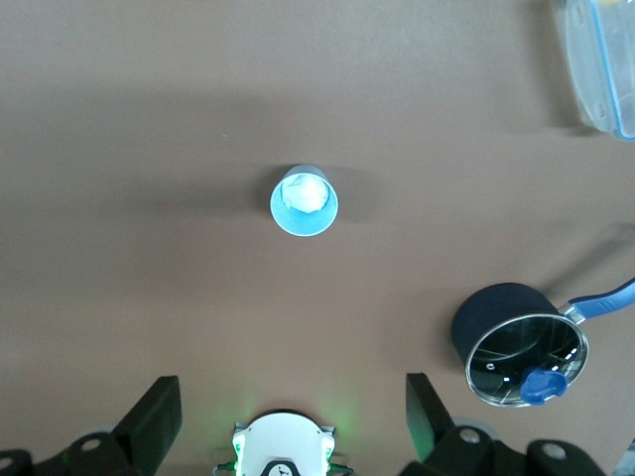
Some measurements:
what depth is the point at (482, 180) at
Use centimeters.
About 50.9 cm from the camera.
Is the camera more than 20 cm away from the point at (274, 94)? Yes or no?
yes
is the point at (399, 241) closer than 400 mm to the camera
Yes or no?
no
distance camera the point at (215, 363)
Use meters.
It's roughly 0.638 m from the lens.
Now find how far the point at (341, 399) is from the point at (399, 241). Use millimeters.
I'd say 318 mm.
